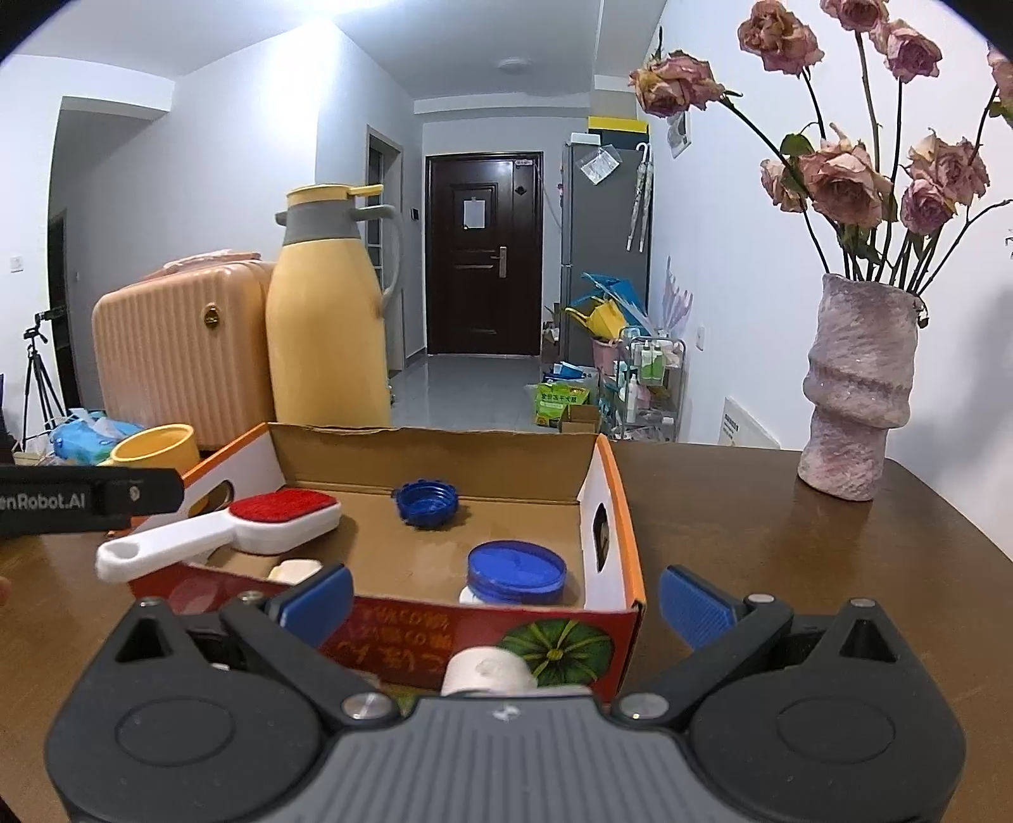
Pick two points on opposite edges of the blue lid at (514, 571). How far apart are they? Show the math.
Actual size ≈ 6.3 cm
Opposite edges: (468, 570), (566, 574)
Size in the image = √((566 - 468)² + (574 - 570)²) = 98 px
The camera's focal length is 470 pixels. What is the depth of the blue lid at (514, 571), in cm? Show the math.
Depth = focal length × actual size / size in the image = 470 × 6.3 / 98 = 30.2 cm
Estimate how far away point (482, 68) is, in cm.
288.4
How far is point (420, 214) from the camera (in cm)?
413.5
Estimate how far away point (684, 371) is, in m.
1.895
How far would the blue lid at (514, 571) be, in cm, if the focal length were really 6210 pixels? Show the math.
Depth = focal length × actual size / size in the image = 6210 × 6.3 / 98 = 399.2 cm
